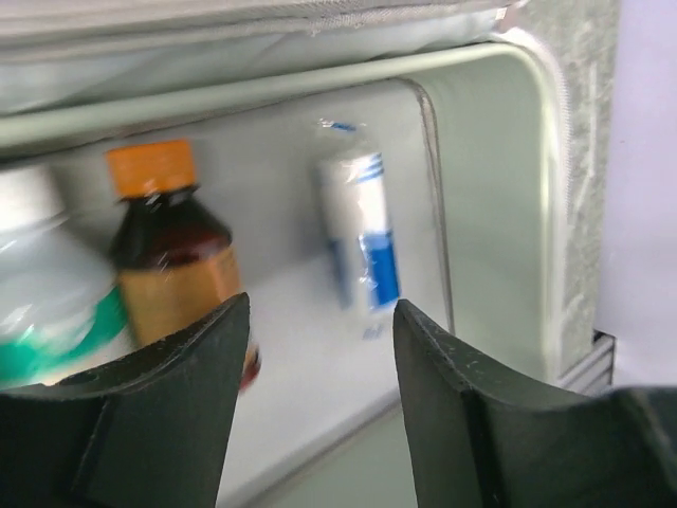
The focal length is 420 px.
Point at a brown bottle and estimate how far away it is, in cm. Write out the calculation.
Pixel: (169, 264)
Edges: (111, 252), (219, 221)
Span in the image = √((219 − 111)² + (252 − 221)²) = 112 px
True span ≈ 3.9 cm
Depth = focal length × true span ÷ span in the image = 420 × 3.9 ÷ 112 = 14.6 cm
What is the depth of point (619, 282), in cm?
47.0
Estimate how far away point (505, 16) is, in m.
0.150
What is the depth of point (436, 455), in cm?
8.6
